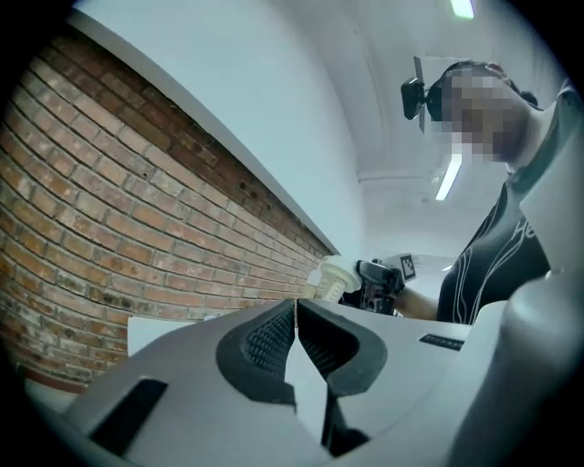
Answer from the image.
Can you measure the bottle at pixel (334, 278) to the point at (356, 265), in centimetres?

Approximately 4.6 cm

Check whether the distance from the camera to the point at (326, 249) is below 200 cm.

Yep

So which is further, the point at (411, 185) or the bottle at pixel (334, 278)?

The point at (411, 185)

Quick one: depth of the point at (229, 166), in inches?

Approximately 20.4 in

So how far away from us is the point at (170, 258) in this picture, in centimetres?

Approximately 37.0 cm

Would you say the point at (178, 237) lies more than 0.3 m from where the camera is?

Yep

